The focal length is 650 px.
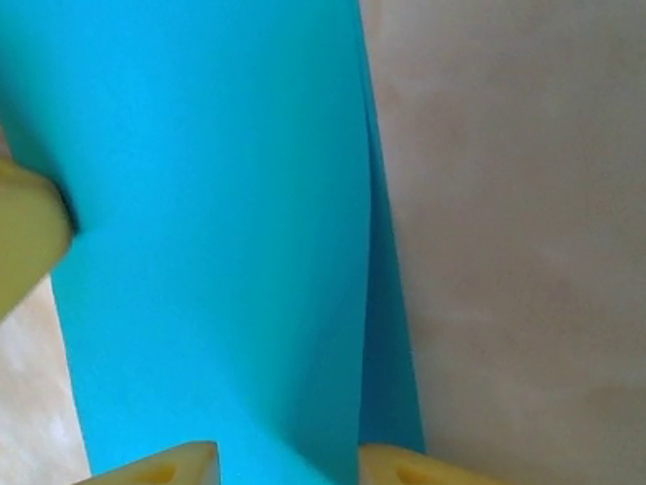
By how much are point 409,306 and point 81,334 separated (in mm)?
96

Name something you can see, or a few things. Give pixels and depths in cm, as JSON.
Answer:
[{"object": "paper", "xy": [185, 106], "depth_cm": 10.2}]

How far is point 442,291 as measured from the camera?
0.085 metres

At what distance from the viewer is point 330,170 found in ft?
0.291

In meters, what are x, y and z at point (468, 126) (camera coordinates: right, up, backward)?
(0.016, 0.013, -0.074)

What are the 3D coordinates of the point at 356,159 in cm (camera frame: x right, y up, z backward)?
(0.4, 1.1, -8.5)

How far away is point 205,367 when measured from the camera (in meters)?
0.124

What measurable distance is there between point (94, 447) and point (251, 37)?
128mm

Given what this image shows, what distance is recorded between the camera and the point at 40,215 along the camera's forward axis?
0.128 meters

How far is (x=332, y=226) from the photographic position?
92mm

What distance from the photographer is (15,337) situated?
0.182 meters

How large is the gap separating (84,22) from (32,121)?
0.109 ft

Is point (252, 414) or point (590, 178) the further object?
point (252, 414)

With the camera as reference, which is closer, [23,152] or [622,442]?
[622,442]

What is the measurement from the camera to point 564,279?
7.4cm

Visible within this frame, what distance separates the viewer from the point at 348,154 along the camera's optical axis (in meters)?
0.086

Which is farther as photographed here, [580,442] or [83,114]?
[83,114]

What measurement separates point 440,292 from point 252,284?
3.5 cm
